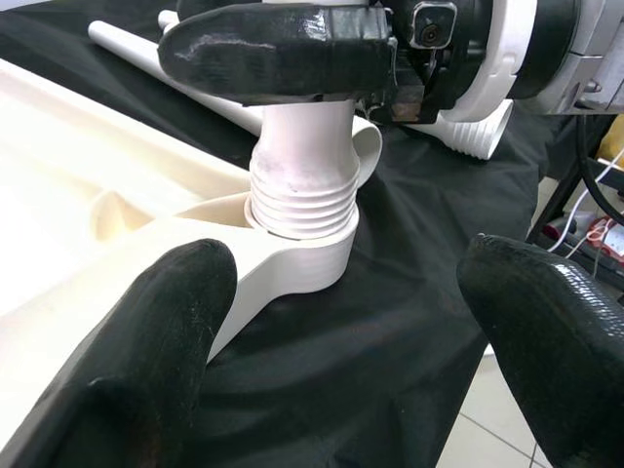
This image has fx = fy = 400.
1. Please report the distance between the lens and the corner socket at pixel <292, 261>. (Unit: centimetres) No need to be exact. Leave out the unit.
18
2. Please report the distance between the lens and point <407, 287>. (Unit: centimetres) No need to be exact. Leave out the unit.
20
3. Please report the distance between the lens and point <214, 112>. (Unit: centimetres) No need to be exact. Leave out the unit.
30
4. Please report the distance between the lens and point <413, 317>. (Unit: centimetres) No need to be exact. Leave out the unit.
19
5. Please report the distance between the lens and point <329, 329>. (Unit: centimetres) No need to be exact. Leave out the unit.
18
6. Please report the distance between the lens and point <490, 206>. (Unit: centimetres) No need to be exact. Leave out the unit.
26
